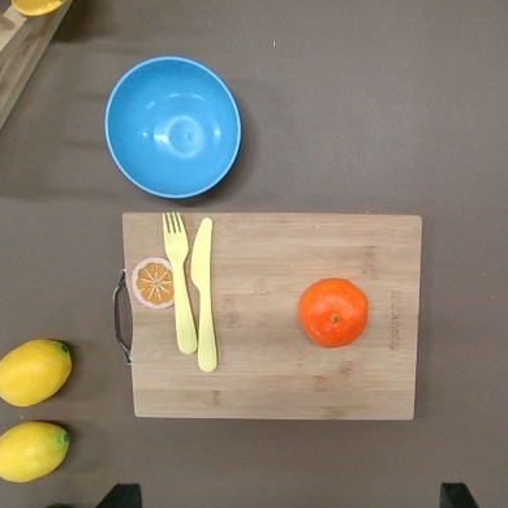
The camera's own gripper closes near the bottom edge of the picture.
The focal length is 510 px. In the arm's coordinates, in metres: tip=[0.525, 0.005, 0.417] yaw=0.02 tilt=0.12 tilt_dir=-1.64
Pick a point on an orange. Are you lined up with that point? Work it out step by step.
Orange: at (334, 308)
Where the gripper would land: (318, 289)
Gap right in the image ~ 0.016 m
Gap up in the image ~ -0.016 m
Image right, in the arm's axes = (cos(yaw), sin(yaw)) = (cos(0.02), sin(0.02)) = (1.000, 0.020)
Image up, in the arm's axes = (-sin(yaw), cos(yaw)) = (-0.020, 1.000)
Move = gap right * image right + gap up * image up = 0.016 * (1.000, 0.020) + (-0.016) * (-0.020, 1.000) = (0.016, -0.016) m
Target = tip + move = (0.525, 0.005) + (0.016, -0.016) = (0.541, -0.011) m
Length of the move = sqrt(0.016**2 + (-0.016)**2) = 0.023 m
Lined up (within 0.02 m)? 0.023 >= 0.02, so no
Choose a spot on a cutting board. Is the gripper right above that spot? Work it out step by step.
Cutting board: at (272, 375)
Where the gripper would land: (318, 289)
Gap right in the image ~ -0.056 m
Gap up in the image ~ -0.107 m
Image right, in the arm's axes = (cos(yaw), sin(yaw)) = (cos(0.02), sin(0.02)) = (1.000, 0.020)
Image up, in the arm's axes = (-sin(yaw), cos(yaw)) = (-0.020, 1.000)
Move = gap right * image right + gap up * image up = -0.056 * (1.000, 0.020) + (-0.107) * (-0.020, 1.000) = (-0.054, -0.108) m
Target = tip + move = (0.525, 0.005) + (-0.054, -0.108) = (0.471, -0.103) m
Length of the move = sqrt((-0.054)**2 + (-0.108)**2) = 0.121 m
Lined up (within 0.02 m)? 0.121 >= 0.02, so no
